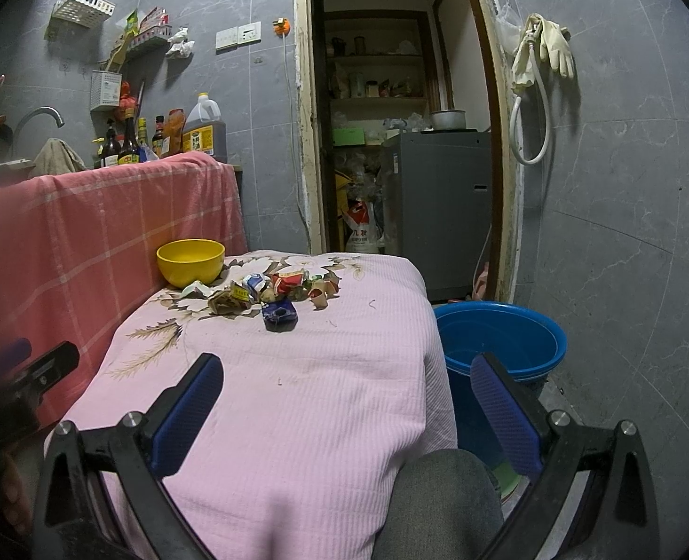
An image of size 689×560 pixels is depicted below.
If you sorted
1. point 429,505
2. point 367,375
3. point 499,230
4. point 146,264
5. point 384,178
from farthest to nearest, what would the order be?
point 384,178 > point 499,230 > point 146,264 > point 367,375 > point 429,505

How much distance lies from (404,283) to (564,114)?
826 millimetres

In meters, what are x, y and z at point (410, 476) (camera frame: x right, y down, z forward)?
(0.054, 0.160, 0.191)

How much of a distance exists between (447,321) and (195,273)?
0.486m

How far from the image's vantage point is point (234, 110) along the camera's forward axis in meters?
0.801

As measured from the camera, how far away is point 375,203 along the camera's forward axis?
1.858 m

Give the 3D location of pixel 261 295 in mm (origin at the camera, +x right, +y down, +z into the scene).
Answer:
(-124, 24, 421)

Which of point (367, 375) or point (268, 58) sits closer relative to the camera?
point (367, 375)

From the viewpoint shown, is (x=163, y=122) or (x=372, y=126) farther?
(x=372, y=126)

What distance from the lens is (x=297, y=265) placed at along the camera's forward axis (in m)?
0.518

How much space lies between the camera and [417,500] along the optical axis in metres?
0.166

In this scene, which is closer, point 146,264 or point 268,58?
point 146,264

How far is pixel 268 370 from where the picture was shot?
27.6cm

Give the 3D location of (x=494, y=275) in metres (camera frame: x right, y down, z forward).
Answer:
(0.608, -0.017, 1.067)

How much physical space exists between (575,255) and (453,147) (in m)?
0.748

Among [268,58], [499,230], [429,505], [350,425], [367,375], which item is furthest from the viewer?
[499,230]

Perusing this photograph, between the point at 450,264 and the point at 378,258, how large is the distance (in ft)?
3.042

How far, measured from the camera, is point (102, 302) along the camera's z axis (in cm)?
32.6

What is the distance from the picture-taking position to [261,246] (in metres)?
0.967

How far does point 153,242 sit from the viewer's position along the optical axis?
1.506 feet

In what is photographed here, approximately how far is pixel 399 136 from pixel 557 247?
31.75 inches

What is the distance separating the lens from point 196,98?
2.548 feet

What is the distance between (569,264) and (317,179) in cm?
89.2
